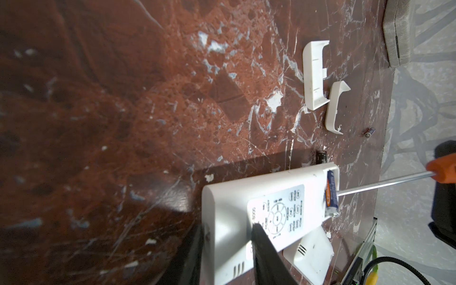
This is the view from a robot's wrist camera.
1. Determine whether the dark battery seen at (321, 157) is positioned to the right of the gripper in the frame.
yes
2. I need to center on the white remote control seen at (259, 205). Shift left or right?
right
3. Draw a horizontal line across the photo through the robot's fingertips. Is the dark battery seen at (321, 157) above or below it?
above
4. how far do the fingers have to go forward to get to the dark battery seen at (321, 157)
9.6 centimeters
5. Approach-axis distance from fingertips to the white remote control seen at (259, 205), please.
0.9 centimeters
